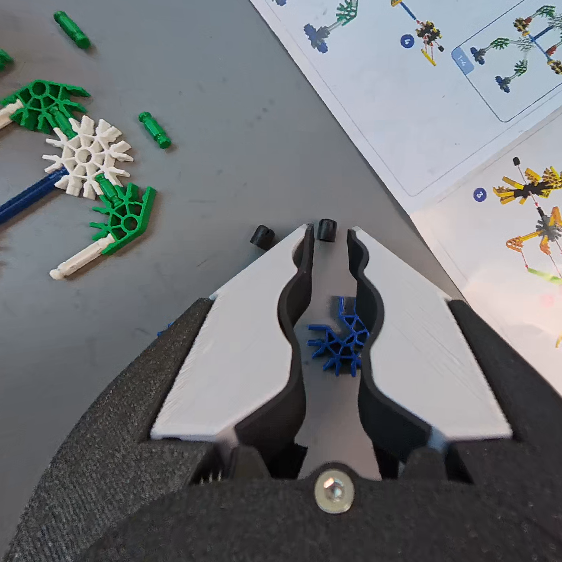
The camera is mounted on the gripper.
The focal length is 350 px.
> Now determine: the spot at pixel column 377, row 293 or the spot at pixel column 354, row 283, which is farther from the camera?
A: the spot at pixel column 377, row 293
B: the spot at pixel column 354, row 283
B
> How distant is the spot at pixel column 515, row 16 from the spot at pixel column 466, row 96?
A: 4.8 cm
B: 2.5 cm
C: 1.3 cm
A
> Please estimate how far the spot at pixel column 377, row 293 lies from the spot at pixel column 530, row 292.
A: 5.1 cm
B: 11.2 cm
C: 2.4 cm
B
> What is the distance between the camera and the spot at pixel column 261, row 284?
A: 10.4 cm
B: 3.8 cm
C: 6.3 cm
A
